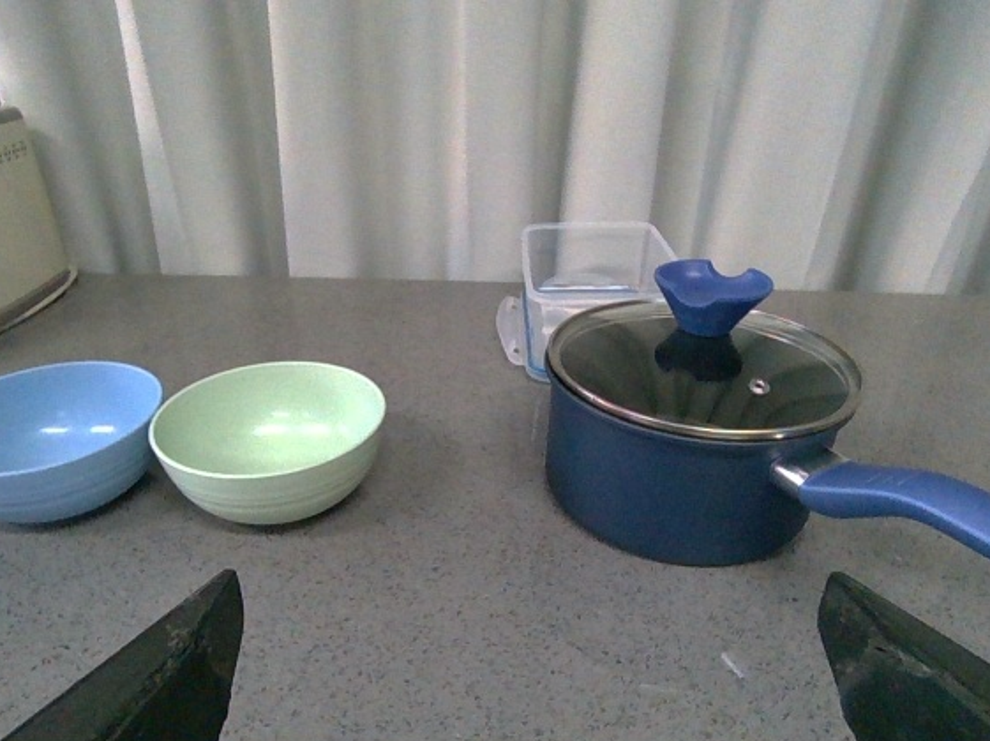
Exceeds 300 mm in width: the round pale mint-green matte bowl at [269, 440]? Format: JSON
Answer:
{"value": false}
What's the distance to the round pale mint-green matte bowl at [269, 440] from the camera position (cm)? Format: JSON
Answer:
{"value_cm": 46.4}
